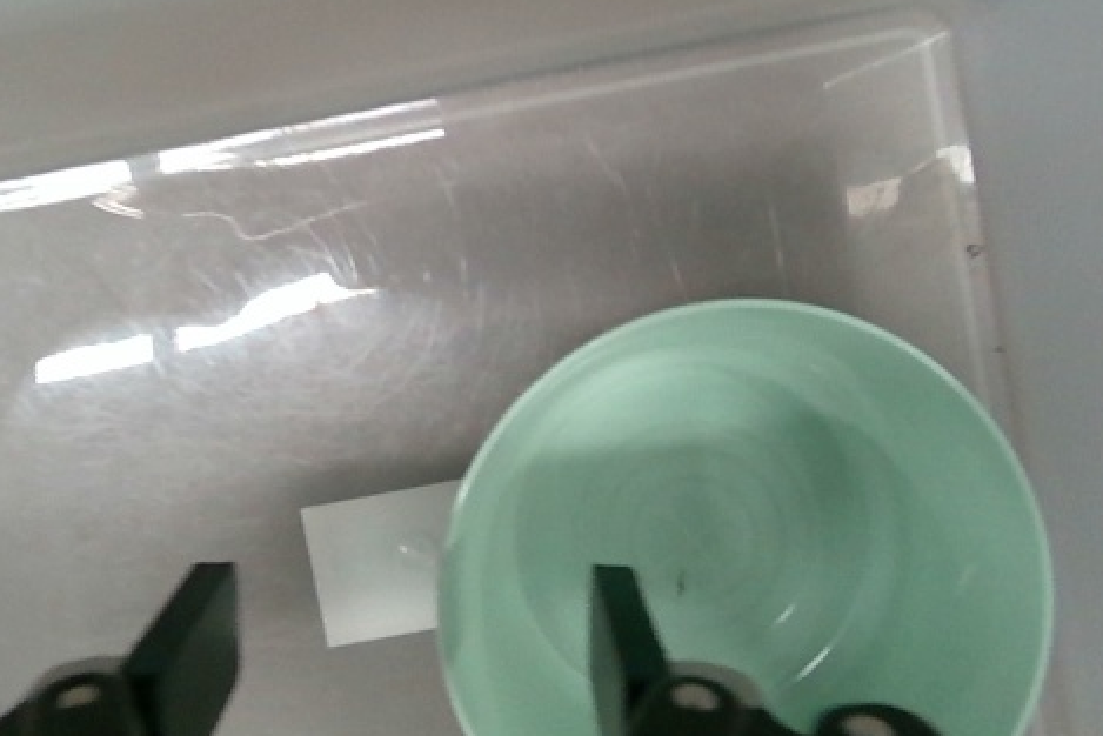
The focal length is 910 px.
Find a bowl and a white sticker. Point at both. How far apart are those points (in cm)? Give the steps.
Bowl: pixel (765, 504), depth ~ 22.3 cm
White sticker: pixel (377, 567), depth ~ 22.7 cm
Gap in the image plane ~ 9.7 cm
Depth gap = 22.7 - 22.3 = 0.4 cm
Total distance = sqrt(gap in the image plane**2 + depth gap**2) = sqrt(9.7**2 + 0.4**2) = 9.7 cm
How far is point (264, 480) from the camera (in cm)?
22.7
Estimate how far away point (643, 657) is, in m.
0.126
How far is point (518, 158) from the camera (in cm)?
22.2
